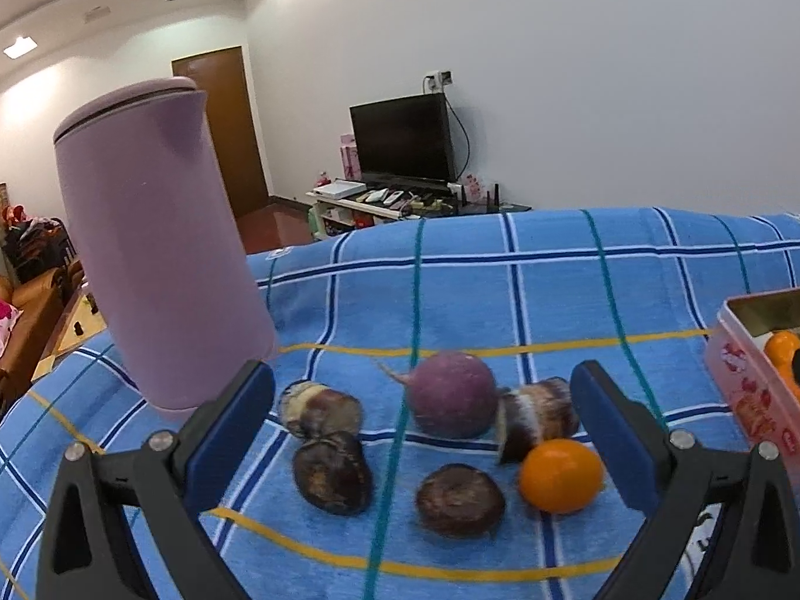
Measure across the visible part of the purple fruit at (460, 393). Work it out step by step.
Actual size ≈ 4.7 cm
Edge pixels: (407, 404), (496, 386)
Apparent size = √((496 − 407)² + (404 − 386)²) = 91 px
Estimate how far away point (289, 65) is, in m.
2.781
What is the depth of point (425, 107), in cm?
162.8
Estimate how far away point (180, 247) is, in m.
0.187
